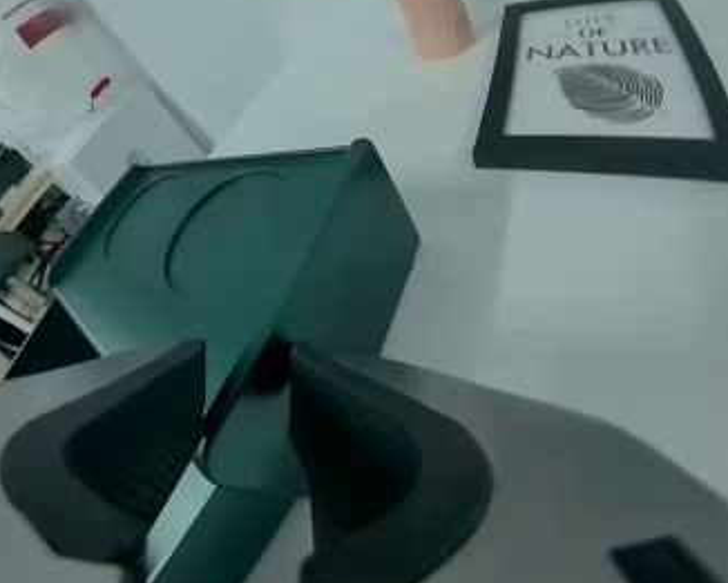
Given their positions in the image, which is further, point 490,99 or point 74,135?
point 74,135

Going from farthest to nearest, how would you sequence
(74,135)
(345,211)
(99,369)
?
(74,135) → (345,211) → (99,369)

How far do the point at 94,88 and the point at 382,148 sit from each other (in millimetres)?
733

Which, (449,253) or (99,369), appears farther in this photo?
(449,253)

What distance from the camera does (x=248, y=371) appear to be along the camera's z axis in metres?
0.116

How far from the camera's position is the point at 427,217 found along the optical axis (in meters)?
0.207

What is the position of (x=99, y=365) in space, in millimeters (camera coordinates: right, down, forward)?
(-65, 24, 73)

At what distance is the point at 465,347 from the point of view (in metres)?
0.167

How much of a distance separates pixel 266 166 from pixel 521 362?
0.156 m

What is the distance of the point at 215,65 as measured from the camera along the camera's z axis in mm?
478

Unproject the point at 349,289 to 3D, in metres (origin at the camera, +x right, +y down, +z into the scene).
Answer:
(-0.006, -0.001, 0.140)

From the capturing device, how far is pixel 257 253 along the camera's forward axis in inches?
5.65

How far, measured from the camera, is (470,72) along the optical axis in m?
0.252

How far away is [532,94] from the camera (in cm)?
20.4

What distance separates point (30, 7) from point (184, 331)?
81.6 cm

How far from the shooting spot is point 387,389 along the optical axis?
8.6 centimetres

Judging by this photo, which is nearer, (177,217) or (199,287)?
(199,287)

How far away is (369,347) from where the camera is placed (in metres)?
0.167

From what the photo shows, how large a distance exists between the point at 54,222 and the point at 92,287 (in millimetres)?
3171

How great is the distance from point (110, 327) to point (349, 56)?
379 mm

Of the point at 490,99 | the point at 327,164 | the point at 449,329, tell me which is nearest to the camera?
the point at 327,164

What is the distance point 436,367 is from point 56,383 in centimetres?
14.7

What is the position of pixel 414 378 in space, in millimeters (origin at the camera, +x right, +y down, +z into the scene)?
(13, 22, 92)
